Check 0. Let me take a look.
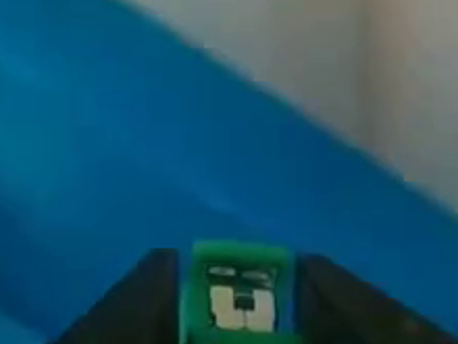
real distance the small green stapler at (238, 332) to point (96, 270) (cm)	18.7
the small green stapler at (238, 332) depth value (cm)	9.5
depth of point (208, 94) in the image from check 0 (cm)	18.5
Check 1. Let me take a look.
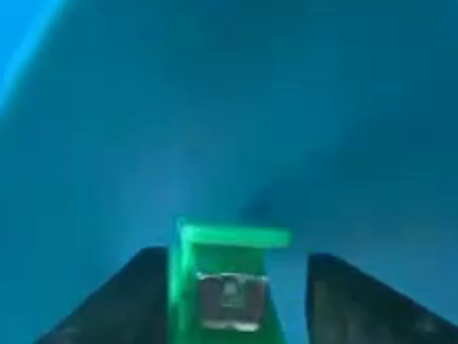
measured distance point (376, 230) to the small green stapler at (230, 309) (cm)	4.1
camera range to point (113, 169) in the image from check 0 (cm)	24.4
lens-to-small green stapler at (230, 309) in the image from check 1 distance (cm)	10.2
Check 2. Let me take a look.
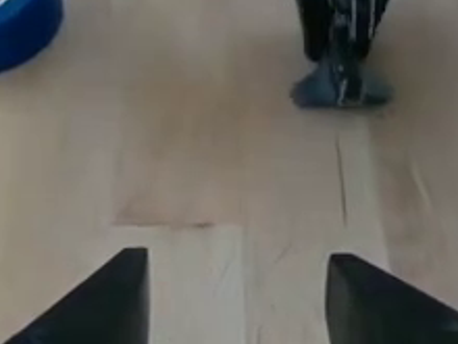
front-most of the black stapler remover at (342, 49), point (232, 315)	point (232, 315)
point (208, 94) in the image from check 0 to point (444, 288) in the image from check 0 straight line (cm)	7.8
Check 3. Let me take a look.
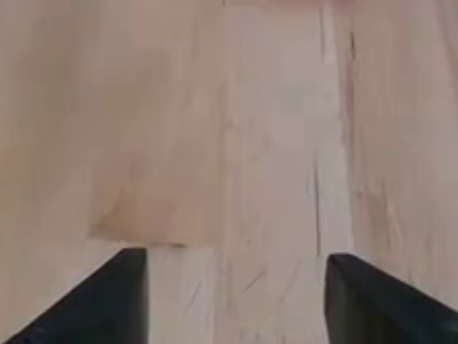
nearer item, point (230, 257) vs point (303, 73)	point (230, 257)
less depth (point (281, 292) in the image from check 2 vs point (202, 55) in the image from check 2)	point (281, 292) in the image from check 2
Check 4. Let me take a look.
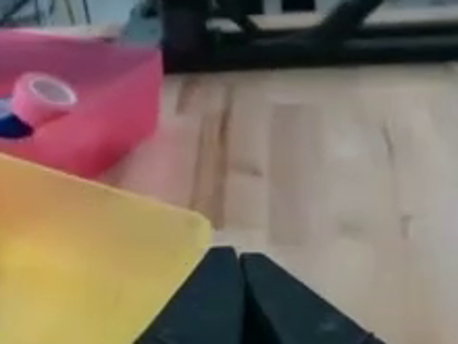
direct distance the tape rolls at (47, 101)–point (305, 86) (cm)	24.6
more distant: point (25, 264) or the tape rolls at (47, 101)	tape rolls at (47, 101)
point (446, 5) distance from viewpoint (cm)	82.0
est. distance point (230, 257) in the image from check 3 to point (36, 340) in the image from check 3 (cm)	15.4
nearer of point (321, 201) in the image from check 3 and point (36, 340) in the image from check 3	point (36, 340) in the image from check 3
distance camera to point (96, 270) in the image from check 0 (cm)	27.3
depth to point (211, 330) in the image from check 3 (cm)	21.2
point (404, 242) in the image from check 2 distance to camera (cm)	22.2
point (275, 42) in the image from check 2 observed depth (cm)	26.5
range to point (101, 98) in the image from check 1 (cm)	13.5
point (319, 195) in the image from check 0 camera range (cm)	17.3
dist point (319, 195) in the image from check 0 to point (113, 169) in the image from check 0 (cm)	9.6
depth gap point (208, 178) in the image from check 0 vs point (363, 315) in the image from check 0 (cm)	7.1
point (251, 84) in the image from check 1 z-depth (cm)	12.4
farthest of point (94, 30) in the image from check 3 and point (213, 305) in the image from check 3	point (94, 30) in the image from check 3
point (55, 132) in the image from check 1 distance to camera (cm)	14.2
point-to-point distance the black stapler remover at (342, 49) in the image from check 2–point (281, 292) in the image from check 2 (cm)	9.0
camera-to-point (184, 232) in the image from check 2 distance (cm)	22.5
